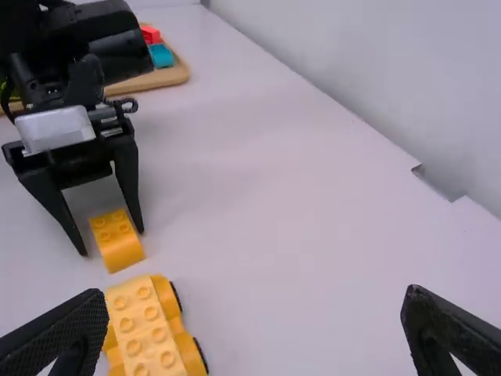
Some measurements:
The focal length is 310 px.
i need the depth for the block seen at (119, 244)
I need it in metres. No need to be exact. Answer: about 0.26 m
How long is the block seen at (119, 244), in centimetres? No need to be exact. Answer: about 5 cm
